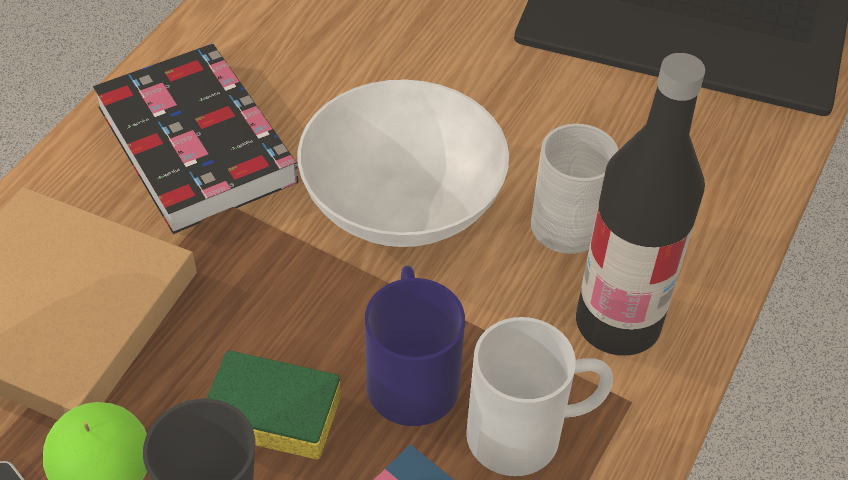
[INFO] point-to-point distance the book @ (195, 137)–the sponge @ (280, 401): 31.1 cm.
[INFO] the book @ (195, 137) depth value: 115.5 cm.
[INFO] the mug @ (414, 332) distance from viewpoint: 102.1 cm.
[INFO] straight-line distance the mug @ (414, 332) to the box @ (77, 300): 28.7 cm.
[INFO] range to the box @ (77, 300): 102.8 cm.
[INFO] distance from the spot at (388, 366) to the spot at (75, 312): 28.1 cm.
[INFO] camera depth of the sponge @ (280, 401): 96.9 cm.
